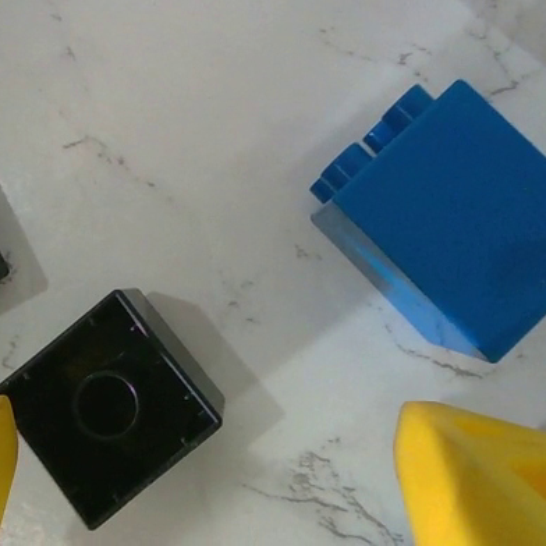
**Which way is the black square lego at (114, 400) from the fingertips, left or right, and how far?**
left by 1.8 cm

**lateral/vertical alignment correction for the blue lego at (456, 215)**
right by 4.2 cm; up by 3.3 cm

